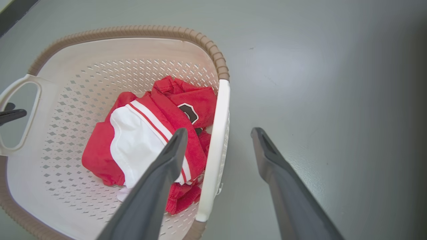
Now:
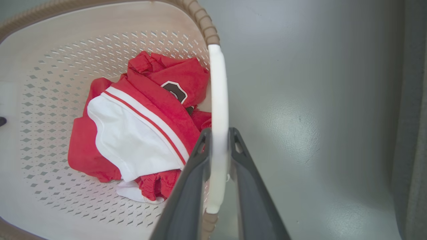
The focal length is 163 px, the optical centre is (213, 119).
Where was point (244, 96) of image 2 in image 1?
[248, 146]
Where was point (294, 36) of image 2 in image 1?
[306, 95]
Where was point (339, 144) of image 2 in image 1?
[350, 222]
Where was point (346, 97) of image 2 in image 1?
[360, 168]
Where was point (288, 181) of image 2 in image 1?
out of view
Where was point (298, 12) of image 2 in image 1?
[312, 74]
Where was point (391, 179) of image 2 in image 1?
out of view
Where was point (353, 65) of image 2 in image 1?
[369, 134]
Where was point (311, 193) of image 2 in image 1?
out of view
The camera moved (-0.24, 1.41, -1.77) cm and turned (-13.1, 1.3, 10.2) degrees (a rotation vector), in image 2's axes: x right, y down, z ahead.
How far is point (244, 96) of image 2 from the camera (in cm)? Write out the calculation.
In image 1: (248, 146)
Lens distortion: small
Without the rotation = (248, 146) rotated by (13.1, -1.3, -10.2) degrees = (245, 102)
Parallax in y = 102 − 96 = 6 px, too small to triangulate
Estimated depth ≈ 28.0 cm
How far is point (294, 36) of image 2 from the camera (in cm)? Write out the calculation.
In image 1: (306, 95)
Lens distortion: small
Without the rotation = (306, 95) rotated by (13.1, -1.3, -10.2) degrees = (298, 38)
Parallax in x = 298 − 294 = 4 px, too small to triangulate
Estimated depth ≈ 25.9 cm
